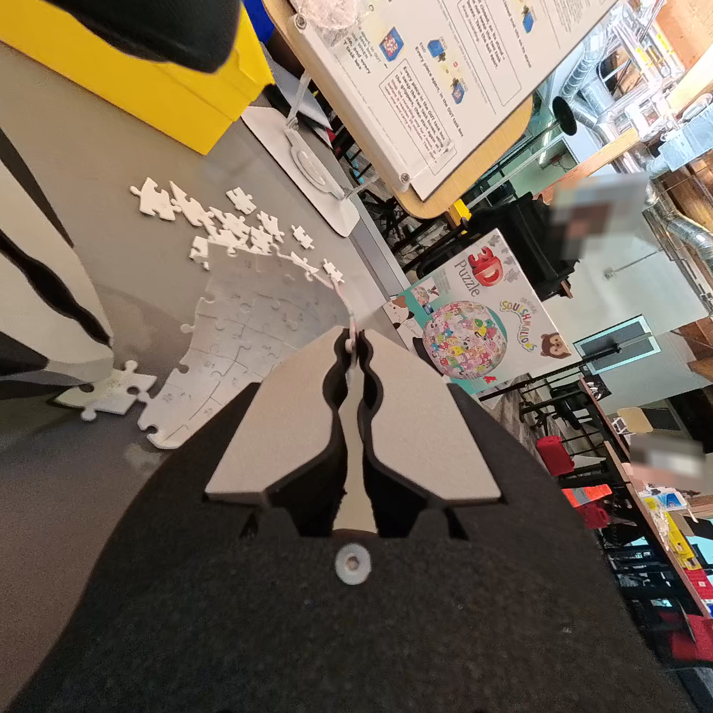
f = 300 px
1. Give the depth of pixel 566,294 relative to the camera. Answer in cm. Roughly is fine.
334
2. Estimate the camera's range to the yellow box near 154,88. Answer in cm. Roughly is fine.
24
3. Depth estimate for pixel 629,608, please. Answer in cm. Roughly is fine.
240
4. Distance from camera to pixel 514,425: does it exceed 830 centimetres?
Nope.
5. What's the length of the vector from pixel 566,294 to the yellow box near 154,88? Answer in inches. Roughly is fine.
158
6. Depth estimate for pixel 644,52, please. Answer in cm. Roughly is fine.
329
